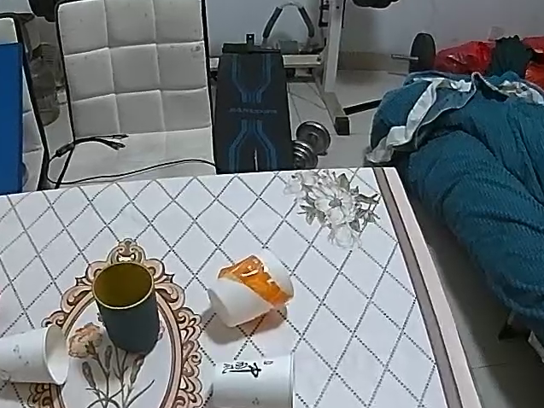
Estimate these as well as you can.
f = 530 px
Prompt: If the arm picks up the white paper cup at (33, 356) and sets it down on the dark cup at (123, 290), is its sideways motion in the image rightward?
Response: yes

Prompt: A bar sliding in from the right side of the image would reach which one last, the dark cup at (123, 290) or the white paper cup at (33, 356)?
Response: the white paper cup

